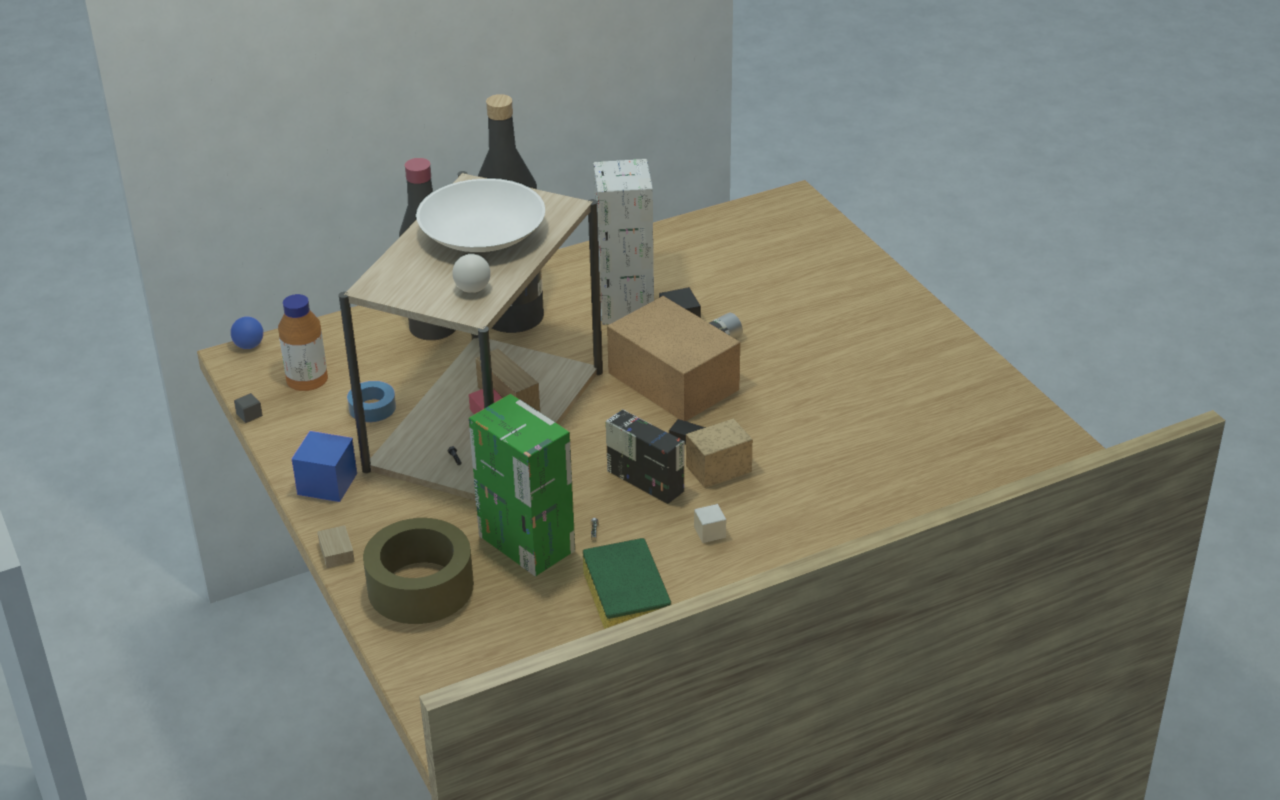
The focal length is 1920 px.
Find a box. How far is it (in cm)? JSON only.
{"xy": [673, 358], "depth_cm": 219.9}
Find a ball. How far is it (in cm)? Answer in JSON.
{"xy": [471, 273], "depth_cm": 198.6}
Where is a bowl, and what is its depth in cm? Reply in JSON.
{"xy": [481, 214], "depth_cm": 212.8}
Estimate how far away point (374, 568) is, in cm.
195.8
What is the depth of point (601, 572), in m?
1.97
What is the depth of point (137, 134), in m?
2.41
